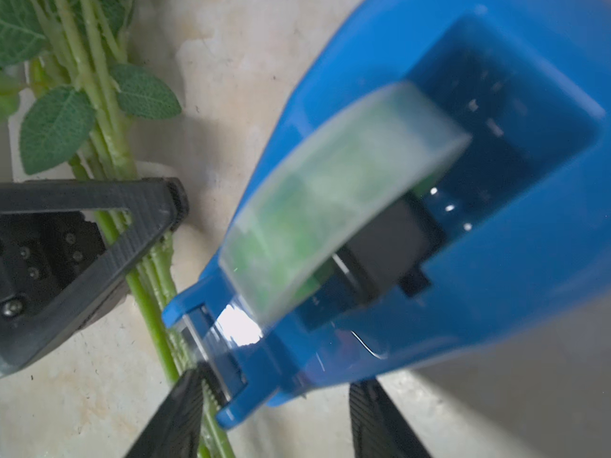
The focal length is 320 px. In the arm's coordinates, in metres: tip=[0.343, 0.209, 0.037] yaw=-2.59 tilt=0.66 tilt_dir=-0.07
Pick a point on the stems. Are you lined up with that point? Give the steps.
Stems: pixel (94, 86)
Spot straight below the gripper: (281, 364)
Gap right in the picture: about -0.078 m
Gap up in the picture: about 0.082 m
Picture right, in the arm's axes = (cos(yaw), sin(yaw)) = (cos(-2.59), sin(-2.59)) = (-0.852, -0.524)
Picture up, in the arm's axes = (-sin(yaw), cos(yaw)) = (0.524, -0.852)
Move = gap right * picture right + gap up * picture up = -0.078 * (-0.852, -0.524) + 0.082 * (0.524, -0.852) = (0.109, -0.029) m
Target = tip + move = (0.343, 0.209) + (0.109, -0.029) = (0.452, 0.180) m
Length of the move = sqrt(0.109^2 + (-0.029)^2) = 0.113 m
Lined up (within 0.02 m)? 0.113 >= 0.02, so no
